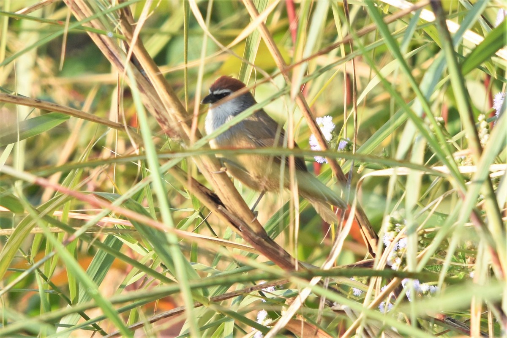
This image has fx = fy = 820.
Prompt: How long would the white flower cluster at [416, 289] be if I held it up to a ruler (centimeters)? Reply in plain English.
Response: Lengthwise, the white flower cluster at [416, 289] comes in at around 4.2 cm.

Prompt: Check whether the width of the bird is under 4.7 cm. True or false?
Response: false

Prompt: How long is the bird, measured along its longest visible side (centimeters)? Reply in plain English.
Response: The true length of the bird, not its pixel size, is 16.9 cm.

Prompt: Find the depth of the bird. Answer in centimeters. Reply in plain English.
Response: From the lens, the bird is about 82.3 cm away.

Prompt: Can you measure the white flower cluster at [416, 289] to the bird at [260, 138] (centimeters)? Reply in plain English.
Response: The Euclidean distance from the white flower cluster at [416, 289] to the bird at [260, 138] measures 30.3 cm.

